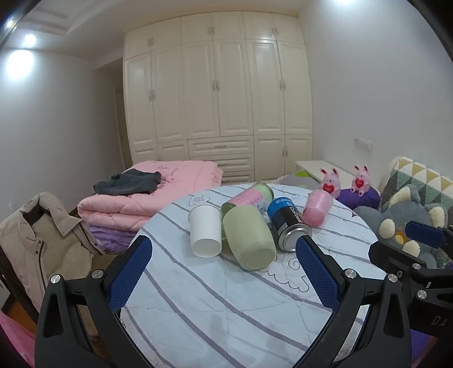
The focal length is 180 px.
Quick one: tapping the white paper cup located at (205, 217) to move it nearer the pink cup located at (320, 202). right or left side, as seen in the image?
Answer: left
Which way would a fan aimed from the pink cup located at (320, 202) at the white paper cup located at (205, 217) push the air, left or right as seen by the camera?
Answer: left
